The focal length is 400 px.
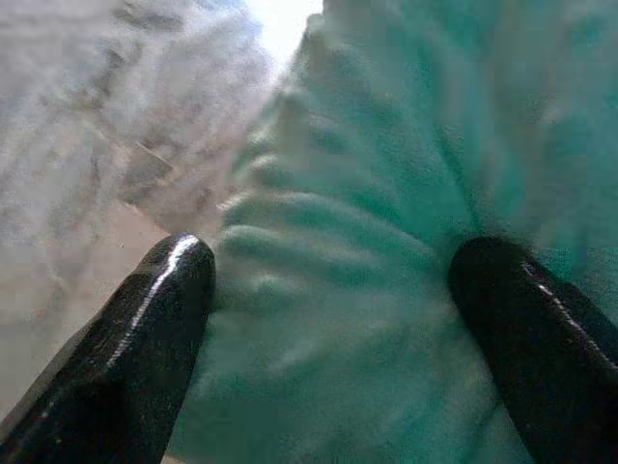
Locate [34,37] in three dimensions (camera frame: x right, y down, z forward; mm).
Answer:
(-651, -451, 929)

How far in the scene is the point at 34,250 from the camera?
1.962 ft

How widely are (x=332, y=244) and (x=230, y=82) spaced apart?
2.736ft

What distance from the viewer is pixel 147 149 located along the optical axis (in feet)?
2.375

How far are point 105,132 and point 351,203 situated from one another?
0.785 m

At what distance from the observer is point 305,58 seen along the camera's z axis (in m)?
0.117

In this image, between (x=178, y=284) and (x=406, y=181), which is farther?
(x=406, y=181)

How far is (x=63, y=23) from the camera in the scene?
0.966 m

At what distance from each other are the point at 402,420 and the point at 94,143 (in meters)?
0.802

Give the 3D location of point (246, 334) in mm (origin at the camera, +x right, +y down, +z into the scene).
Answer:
(-15, 24, 90)

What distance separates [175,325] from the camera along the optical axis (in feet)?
0.250

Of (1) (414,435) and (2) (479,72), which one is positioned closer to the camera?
(1) (414,435)

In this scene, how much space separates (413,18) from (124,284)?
0.096m

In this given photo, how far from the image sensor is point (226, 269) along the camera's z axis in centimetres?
10.0

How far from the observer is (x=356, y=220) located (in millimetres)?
99

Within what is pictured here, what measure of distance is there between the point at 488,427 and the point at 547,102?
0.238 ft

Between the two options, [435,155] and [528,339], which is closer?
[528,339]

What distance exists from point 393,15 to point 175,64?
2.947 feet

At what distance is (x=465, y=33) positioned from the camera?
0.331 ft

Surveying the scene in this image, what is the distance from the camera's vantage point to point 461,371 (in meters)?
0.086

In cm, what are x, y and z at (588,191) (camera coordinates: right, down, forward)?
(5.9, -0.8, 8.3)
